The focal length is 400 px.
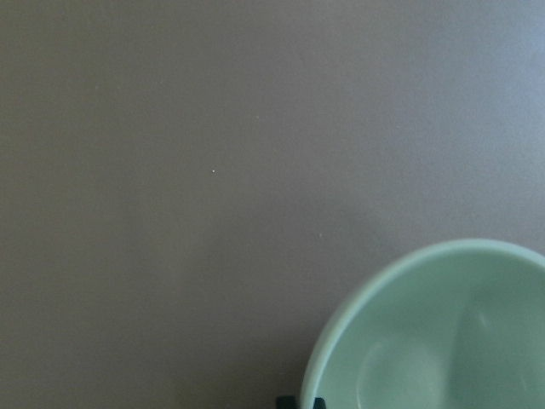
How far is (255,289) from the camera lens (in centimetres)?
21.0

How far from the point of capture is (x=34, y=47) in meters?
0.20

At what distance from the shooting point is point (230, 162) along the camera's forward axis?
0.22 metres

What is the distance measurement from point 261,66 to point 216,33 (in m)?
0.03

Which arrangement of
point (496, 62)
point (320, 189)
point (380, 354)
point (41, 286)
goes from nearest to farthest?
1. point (41, 286)
2. point (380, 354)
3. point (320, 189)
4. point (496, 62)

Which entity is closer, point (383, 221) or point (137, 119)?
point (137, 119)

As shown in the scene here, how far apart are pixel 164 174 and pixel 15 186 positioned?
6.8 cm

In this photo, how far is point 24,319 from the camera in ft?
0.59

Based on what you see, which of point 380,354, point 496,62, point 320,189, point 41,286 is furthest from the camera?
point 496,62

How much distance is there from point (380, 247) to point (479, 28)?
0.18 meters

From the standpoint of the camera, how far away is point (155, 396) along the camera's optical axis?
191 mm

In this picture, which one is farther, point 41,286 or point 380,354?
point 380,354

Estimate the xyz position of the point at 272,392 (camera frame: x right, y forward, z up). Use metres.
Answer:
(0.000, 0.207, -0.097)

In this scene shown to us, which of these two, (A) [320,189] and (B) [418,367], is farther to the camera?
(A) [320,189]

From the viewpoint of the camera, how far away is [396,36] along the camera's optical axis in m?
0.26

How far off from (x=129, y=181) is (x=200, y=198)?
3.7 cm

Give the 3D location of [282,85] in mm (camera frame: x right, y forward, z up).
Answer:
(5, 231, 71)

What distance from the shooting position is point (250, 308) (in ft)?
0.68

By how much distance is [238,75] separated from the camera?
22.5 cm

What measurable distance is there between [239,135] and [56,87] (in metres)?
0.09

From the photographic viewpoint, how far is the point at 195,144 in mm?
212

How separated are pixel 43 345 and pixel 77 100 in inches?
4.68

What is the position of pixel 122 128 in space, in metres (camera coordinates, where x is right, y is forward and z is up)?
(-0.077, 0.203, 0.040)
